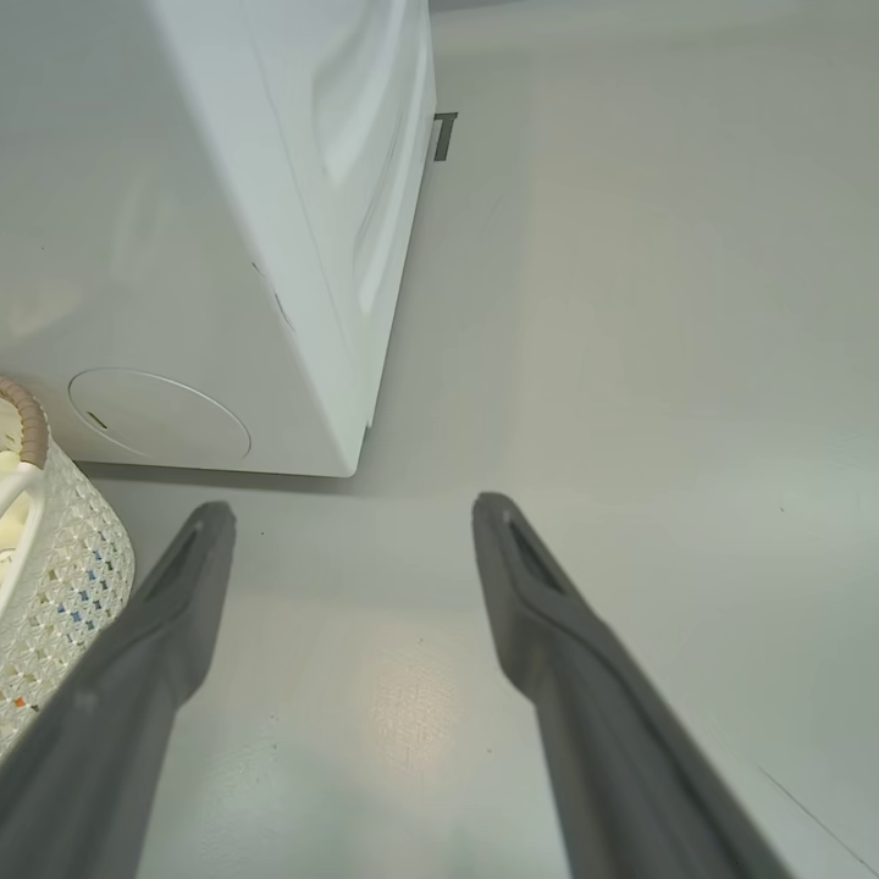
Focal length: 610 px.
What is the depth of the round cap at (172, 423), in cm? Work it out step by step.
Actual span ≈ 10.2 cm
Edge pixels: (70, 384), (245, 452)
Apparent span = √((245 − 70)² + (452 − 384)²) = 188 px
Depth = focal length × actual span ÷ apparent span = 610 × 10.2 ÷ 188 = 33.1 cm
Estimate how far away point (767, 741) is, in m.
0.27
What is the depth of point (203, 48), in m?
0.18
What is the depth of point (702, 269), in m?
0.43
